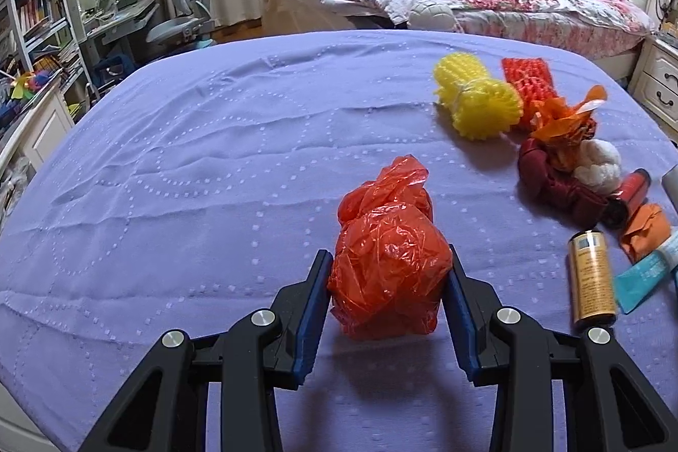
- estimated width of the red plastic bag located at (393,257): 37mm
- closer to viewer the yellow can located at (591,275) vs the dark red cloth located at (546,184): the yellow can
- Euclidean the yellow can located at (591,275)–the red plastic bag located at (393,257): 108mm
